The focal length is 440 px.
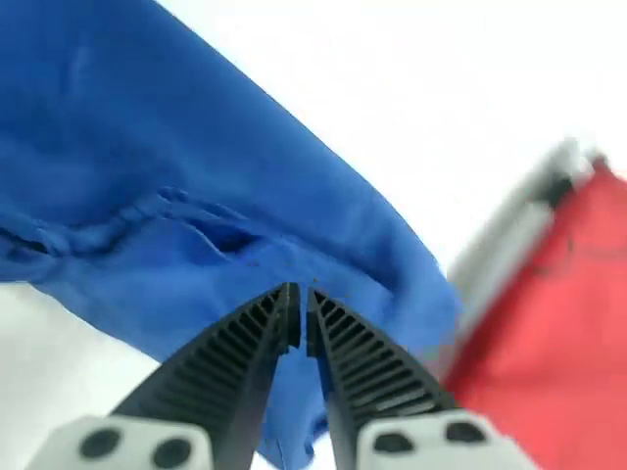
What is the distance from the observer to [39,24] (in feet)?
0.608

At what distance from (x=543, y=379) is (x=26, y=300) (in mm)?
218

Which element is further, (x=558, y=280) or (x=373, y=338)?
(x=558, y=280)

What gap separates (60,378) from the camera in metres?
0.190

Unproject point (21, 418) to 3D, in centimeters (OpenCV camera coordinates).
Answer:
(-12.9, 7.8, 18.8)

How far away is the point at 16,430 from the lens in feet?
0.615

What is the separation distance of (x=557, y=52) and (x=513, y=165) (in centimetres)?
6.4

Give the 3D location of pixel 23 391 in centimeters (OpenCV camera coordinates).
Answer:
(-12.8, 6.6, 18.8)

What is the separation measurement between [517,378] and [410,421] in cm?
12.5

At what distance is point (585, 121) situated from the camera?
230 millimetres

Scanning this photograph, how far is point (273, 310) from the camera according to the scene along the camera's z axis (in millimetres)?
118

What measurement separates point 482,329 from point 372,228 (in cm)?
6.5

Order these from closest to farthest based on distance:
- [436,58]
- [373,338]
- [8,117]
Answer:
[373,338], [8,117], [436,58]

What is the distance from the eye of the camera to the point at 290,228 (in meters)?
0.201

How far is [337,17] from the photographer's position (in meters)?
0.210

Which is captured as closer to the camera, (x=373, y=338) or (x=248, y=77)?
(x=373, y=338)

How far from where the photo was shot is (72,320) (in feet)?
0.626

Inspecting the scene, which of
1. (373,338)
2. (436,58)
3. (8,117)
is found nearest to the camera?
(373,338)

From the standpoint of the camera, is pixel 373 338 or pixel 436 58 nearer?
pixel 373 338

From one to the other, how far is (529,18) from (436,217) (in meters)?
0.114

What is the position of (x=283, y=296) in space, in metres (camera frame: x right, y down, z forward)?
(-0.011, 0.017, 0.125)

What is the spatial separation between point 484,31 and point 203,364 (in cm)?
21.0

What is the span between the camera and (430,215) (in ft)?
0.709
